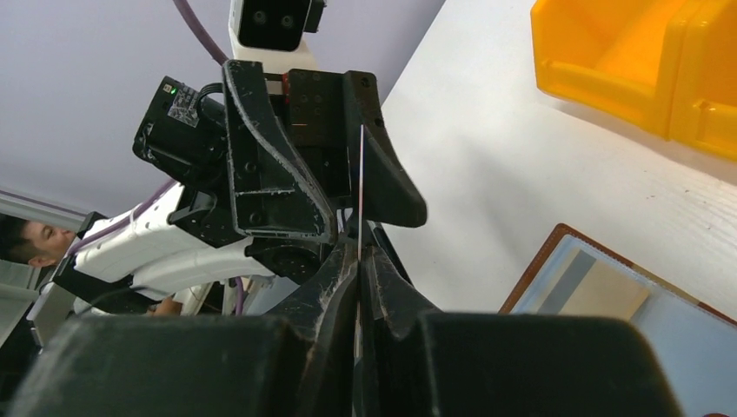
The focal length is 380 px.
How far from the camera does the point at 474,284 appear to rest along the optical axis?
1.090 ft

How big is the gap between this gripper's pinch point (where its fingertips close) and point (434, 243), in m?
0.260

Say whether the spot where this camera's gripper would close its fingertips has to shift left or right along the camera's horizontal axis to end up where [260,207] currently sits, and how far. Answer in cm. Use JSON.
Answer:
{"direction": "left", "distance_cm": 5.7}

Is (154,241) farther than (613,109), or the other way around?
(154,241)

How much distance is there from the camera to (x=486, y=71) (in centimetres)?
42.8

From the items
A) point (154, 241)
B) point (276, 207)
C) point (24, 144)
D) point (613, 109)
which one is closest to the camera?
point (276, 207)

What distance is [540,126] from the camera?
1.090 feet

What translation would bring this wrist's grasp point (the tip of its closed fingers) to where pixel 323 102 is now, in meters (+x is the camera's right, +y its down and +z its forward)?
(-0.024, -0.084, 0.088)

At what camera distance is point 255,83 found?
20.8 cm

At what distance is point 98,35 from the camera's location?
53.4 centimetres

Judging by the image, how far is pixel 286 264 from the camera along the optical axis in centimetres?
41.1

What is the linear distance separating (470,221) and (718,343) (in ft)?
0.666

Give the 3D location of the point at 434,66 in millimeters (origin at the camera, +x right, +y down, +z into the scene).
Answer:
(98, -201, 535)

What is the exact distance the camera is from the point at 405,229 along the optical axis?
1.489 feet

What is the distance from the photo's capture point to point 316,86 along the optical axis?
0.239 m

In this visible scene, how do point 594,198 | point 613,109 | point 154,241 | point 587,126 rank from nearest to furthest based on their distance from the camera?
point 613,109 → point 594,198 → point 587,126 → point 154,241

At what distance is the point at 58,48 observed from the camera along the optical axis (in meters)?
0.529

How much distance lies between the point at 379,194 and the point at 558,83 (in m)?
0.183

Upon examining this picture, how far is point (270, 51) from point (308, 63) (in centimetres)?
2.6

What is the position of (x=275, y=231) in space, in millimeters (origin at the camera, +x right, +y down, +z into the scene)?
(-48, 13, 201)

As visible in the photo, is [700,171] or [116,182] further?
[116,182]

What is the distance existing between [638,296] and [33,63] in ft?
2.475

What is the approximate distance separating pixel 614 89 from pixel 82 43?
658 mm

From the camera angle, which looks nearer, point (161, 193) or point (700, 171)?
point (700, 171)

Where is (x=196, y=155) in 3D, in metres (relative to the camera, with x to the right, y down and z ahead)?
(-0.131, -0.040, 0.290)

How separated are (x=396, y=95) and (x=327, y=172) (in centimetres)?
41.6

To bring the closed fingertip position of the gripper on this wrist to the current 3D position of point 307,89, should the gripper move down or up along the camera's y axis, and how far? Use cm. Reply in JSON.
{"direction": "up", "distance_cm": 9.2}
